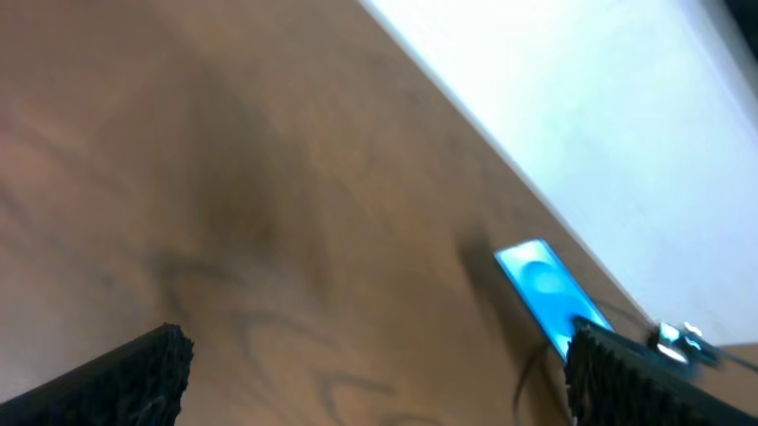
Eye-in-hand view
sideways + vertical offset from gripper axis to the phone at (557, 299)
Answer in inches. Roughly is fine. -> It's 8in to the right and 8in down.
